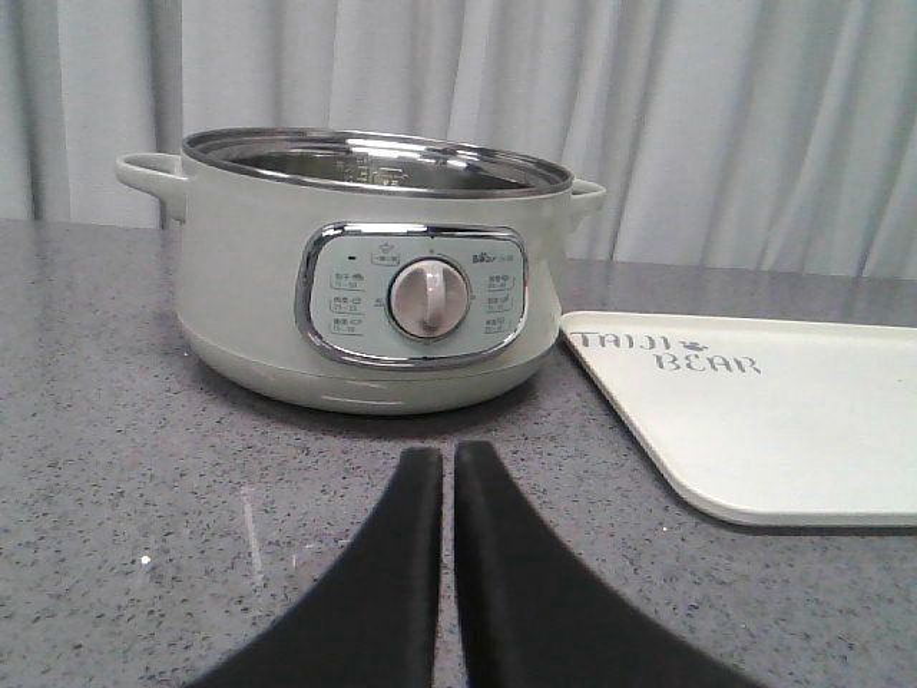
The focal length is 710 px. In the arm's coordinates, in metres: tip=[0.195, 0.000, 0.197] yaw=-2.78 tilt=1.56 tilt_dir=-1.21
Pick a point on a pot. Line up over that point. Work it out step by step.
Pot: pixel (373, 287)
Where the gripper would land: below the picture
Gap right in the picture: about -0.026 m
Gap up in the picture: about 0.224 m
Picture right, in the arm's axes = (cos(yaw), sin(yaw)) = (cos(-2.78), sin(-2.78)) = (-0.935, -0.354)
Picture up, in the arm's axes = (-sin(yaw), cos(yaw)) = (0.354, -0.935)
Move = gap right * picture right + gap up * picture up = -0.026 * (-0.935, -0.354) + 0.224 * (0.354, -0.935) = (0.104, -0.200) m
Goal = tip + move = (0.195, 0.000) + (0.104, -0.200) = (0.299, -0.200) m
Distance to move = sqrt(0.104^2 + (-0.200)^2) = 0.225 m
Already lined up (within 0.02 m)? 0.225 >= 0.02, so no
